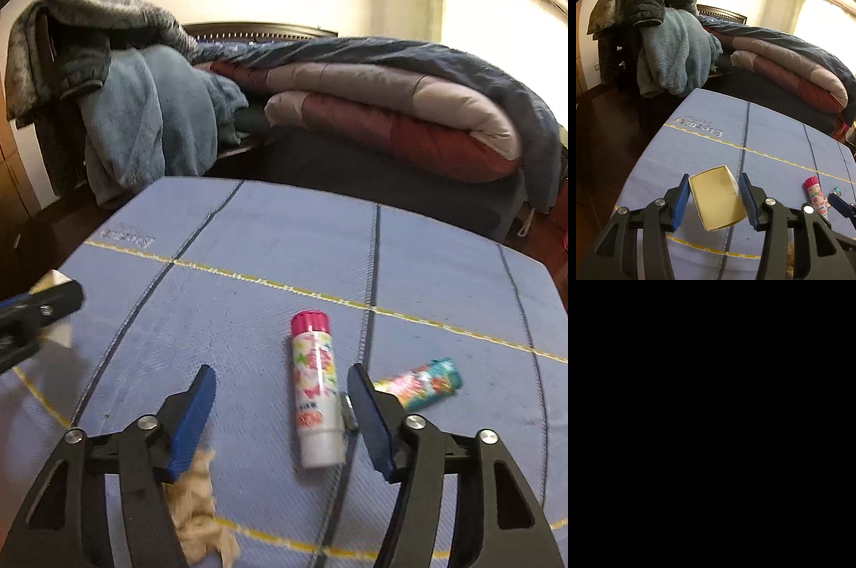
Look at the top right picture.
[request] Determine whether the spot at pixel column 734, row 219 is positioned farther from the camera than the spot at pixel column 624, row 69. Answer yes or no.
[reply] no
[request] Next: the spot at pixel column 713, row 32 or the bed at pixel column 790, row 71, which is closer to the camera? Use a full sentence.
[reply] Comparing the spot at pixel column 713, row 32 and the bed at pixel column 790, row 71, the smaller distance from the camera belongs to the bed at pixel column 790, row 71.
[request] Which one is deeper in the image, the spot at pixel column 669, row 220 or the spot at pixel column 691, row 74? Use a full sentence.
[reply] Between the spot at pixel column 691, row 74 and the spot at pixel column 669, row 220, the greater distance from the camera belongs to the spot at pixel column 691, row 74.
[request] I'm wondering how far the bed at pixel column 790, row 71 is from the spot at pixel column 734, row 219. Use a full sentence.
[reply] The direct distance between the spot at pixel column 734, row 219 and the bed at pixel column 790, row 71 works out to 54.4cm.
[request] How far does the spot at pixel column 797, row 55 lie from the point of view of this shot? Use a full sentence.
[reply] The camera is separated from the spot at pixel column 797, row 55 by 35.9cm.
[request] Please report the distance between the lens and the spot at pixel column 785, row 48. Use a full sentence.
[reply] From where the picture was taken, the spot at pixel column 785, row 48 is about 38.5cm away.
